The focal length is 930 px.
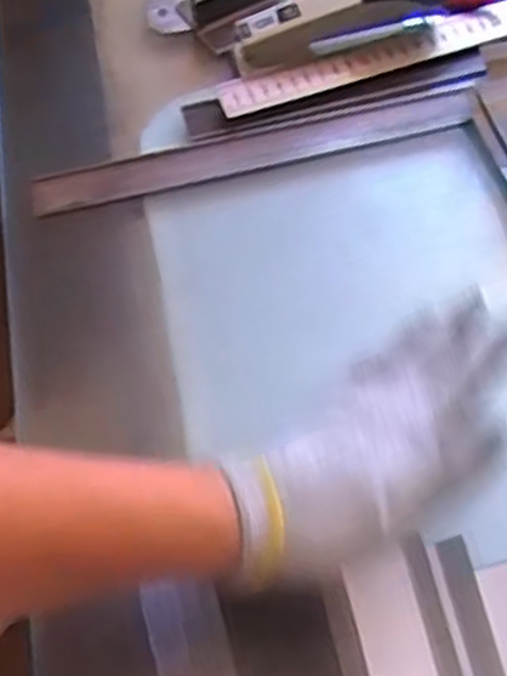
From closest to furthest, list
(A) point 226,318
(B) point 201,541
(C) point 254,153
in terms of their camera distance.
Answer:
(B) point 201,541 < (A) point 226,318 < (C) point 254,153

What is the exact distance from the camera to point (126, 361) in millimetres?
538

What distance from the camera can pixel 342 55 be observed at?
2.026 feet

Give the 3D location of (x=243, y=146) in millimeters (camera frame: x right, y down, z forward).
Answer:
(-7, -123, 594)

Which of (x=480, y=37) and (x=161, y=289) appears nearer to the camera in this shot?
(x=161, y=289)

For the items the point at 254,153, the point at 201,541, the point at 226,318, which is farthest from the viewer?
the point at 254,153

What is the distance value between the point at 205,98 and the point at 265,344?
7.42 inches

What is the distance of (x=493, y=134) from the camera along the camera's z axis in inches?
23.35

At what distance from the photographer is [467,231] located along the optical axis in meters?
0.564

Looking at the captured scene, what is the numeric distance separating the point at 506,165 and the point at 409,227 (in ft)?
0.254

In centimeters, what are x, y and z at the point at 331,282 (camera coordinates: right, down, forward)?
(4.6, -3.3, 54.6)

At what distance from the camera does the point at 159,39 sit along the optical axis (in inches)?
25.82

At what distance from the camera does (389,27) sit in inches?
24.40

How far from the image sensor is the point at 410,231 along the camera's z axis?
1.851 feet

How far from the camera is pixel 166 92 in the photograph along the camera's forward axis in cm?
63.2

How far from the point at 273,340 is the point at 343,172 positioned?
0.133 metres

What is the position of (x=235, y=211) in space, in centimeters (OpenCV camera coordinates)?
(-1.1, -7.8, 57.2)

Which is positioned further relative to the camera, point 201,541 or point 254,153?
point 254,153

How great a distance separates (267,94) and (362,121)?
6.5cm

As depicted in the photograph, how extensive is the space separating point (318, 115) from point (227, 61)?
81mm

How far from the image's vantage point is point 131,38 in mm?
659

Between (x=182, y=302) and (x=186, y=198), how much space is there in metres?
0.074

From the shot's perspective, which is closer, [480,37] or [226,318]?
[226,318]
